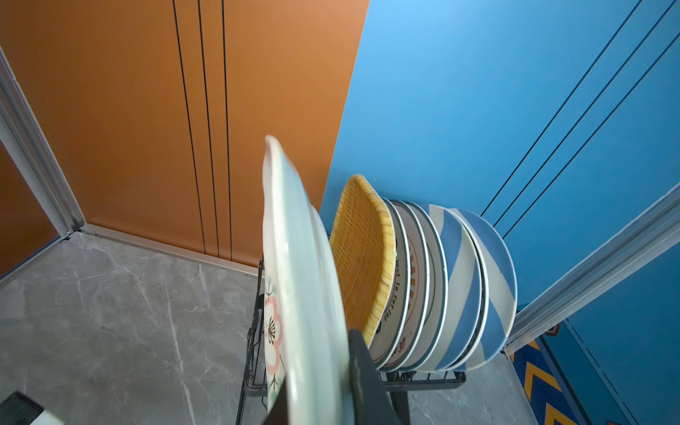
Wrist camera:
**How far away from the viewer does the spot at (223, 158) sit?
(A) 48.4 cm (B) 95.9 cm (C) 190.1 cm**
(A) 48.4 cm

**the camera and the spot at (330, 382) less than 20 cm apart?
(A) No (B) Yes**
(B) Yes

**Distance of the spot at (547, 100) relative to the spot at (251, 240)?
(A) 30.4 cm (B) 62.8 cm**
(B) 62.8 cm

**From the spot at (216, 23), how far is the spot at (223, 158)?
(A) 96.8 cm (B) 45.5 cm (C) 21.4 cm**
(C) 21.4 cm

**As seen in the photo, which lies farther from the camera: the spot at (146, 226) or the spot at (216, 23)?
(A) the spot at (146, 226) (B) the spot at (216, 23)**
(A) the spot at (146, 226)

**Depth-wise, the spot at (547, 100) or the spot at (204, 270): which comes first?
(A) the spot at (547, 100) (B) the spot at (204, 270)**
(A) the spot at (547, 100)

